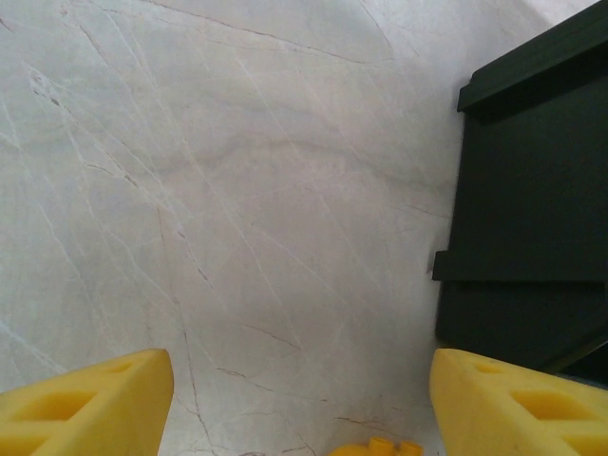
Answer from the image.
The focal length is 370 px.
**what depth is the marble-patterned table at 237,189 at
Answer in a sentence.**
That's 5.5 inches.

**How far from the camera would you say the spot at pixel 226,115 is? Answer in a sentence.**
The camera is 5.5 inches from the spot at pixel 226,115.

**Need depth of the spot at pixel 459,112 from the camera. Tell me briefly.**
7.9 inches or so.

